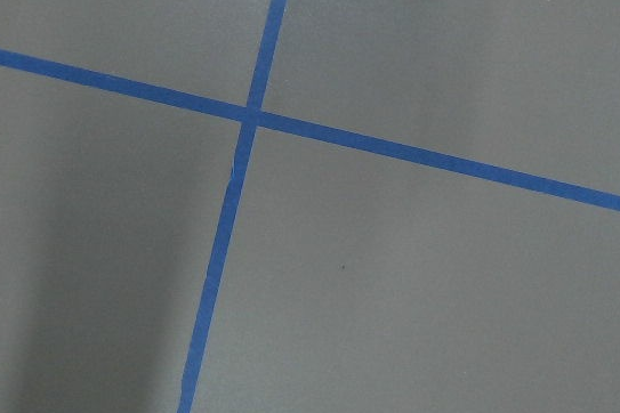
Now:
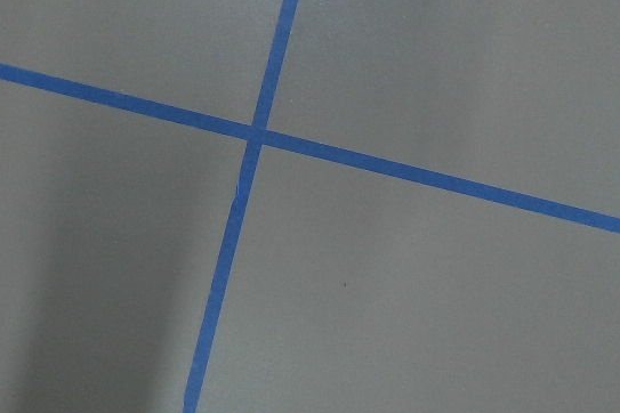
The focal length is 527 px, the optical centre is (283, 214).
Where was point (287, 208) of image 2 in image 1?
[283, 190]
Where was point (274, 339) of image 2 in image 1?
[272, 324]
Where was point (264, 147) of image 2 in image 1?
[259, 129]
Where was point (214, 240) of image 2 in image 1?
[209, 224]
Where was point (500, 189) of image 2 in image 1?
[502, 169]
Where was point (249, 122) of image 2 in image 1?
[243, 104]
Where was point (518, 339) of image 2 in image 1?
[522, 321]
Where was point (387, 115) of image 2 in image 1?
[385, 94]
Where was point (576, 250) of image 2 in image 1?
[580, 230]
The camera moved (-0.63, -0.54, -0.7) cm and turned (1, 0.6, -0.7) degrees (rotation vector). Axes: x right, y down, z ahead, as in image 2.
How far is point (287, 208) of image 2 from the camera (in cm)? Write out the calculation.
Same point in image 1: (283, 190)
Lens distortion: small
With the camera's turn undone = (283, 190) rotated by (-1, -0.6, 0.7) degrees = (278, 199)
Parallax in x = 278 − 287 = -9 px, too small to triangulate
Depth by eye ≈ 36.1 cm
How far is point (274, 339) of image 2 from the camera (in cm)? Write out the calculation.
Same point in image 1: (272, 324)
Lens distortion: small
With the camera's turn undone = (272, 324) rotated by (-1, -0.6, 0.7) degrees = (265, 333)
Parallax in x = 265 − 274 = -9 px, too small to triangulate
Depth by eye ≈ 36.0 cm
